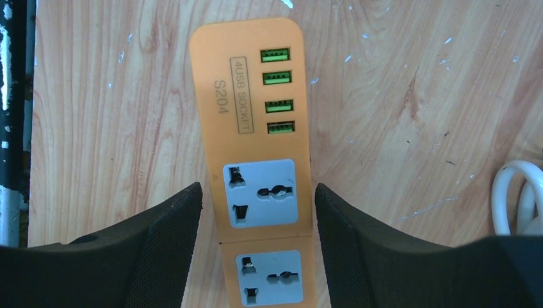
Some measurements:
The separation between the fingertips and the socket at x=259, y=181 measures two centimetres.
